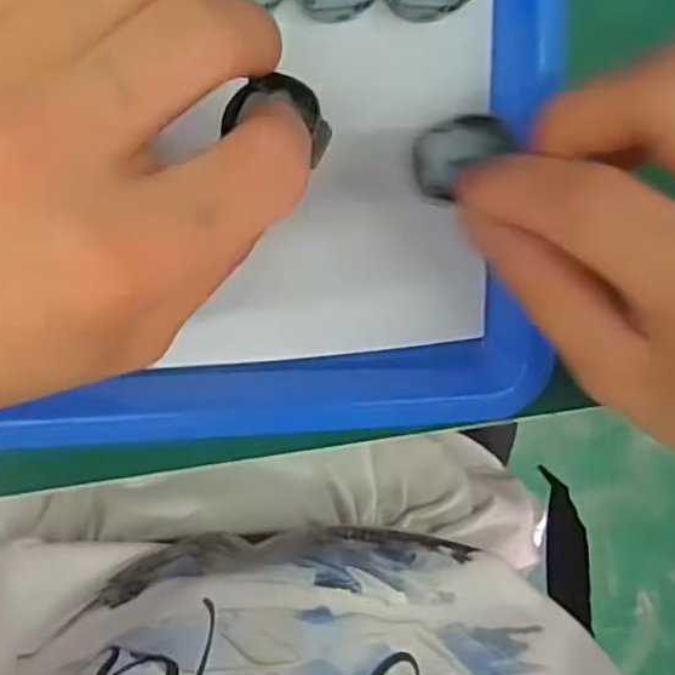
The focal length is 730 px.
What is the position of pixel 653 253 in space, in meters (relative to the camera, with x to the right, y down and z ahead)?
(0.068, -0.019, 0.160)

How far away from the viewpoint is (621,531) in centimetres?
121.1

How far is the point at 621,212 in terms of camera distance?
162mm

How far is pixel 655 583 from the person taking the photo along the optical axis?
1.224m

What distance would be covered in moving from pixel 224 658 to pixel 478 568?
0.356 ft

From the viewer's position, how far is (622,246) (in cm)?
16.3

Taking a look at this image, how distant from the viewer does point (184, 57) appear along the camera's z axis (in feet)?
0.443

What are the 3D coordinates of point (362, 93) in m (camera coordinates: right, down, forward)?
(0.008, -0.086, 0.246)

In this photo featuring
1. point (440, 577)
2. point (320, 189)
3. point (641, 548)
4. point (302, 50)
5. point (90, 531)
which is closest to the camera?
point (302, 50)

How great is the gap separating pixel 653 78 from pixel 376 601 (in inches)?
7.99

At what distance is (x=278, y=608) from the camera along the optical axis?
26.6cm

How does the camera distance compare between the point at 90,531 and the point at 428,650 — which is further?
the point at 90,531

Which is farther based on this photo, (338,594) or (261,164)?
(338,594)

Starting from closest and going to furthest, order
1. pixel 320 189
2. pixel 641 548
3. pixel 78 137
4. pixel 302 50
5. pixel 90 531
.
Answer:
pixel 78 137 < pixel 302 50 < pixel 320 189 < pixel 90 531 < pixel 641 548

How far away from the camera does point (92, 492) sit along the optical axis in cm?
35.5

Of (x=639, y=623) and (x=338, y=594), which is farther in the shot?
(x=639, y=623)

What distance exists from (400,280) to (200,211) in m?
0.142

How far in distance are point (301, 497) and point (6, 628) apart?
0.140 meters

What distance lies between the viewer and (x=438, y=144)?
0.199m

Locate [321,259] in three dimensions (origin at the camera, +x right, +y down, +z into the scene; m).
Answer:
(-0.006, -0.030, 0.264)

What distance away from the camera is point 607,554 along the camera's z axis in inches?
48.29
